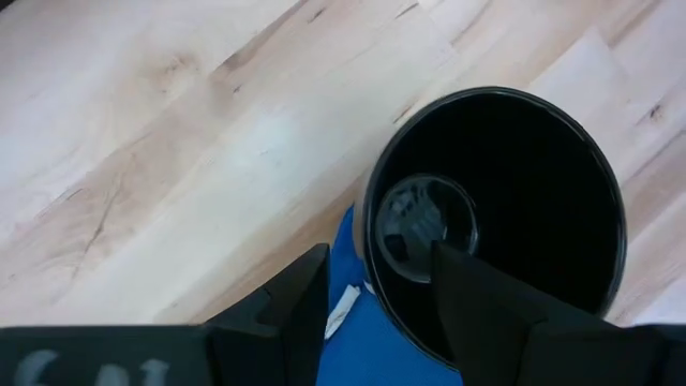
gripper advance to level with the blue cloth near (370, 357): 68 millimeters
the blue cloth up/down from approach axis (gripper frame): down by 109 millimeters
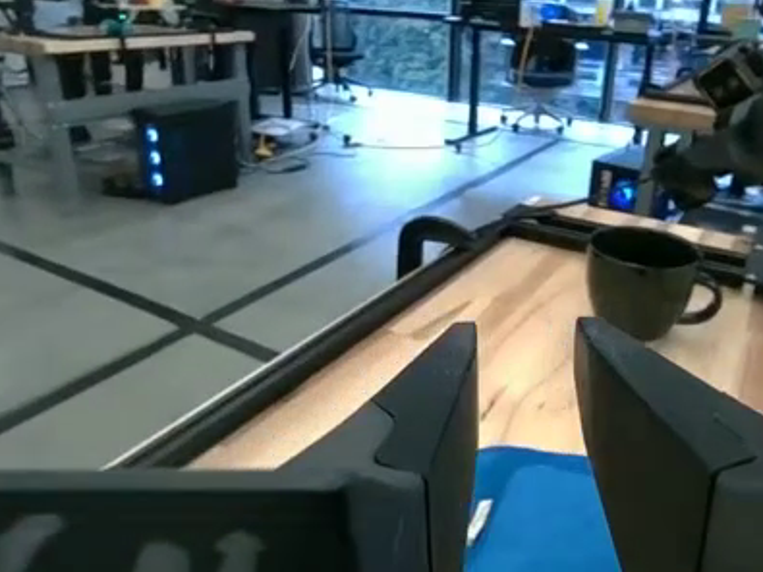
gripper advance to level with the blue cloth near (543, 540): 192 millimeters
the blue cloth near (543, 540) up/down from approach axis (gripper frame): down by 241 millimeters
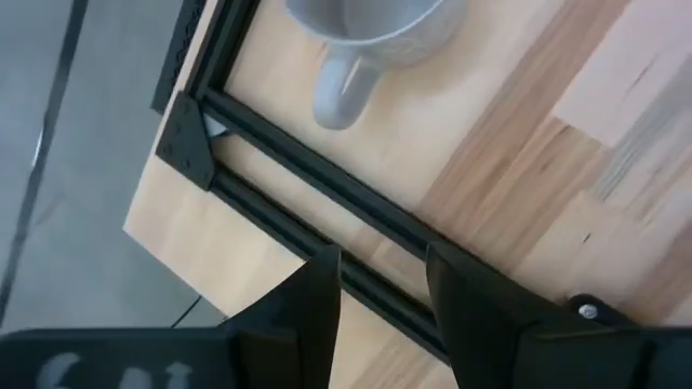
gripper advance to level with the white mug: 80 millimeters
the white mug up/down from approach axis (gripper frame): up by 71 millimeters
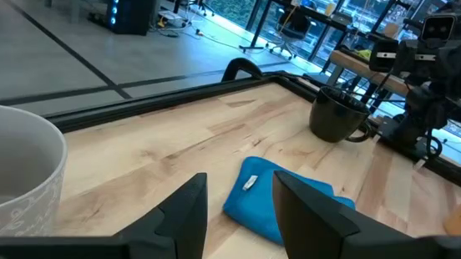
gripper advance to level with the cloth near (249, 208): 169 millimeters
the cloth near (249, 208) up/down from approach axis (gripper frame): down by 129 millimeters
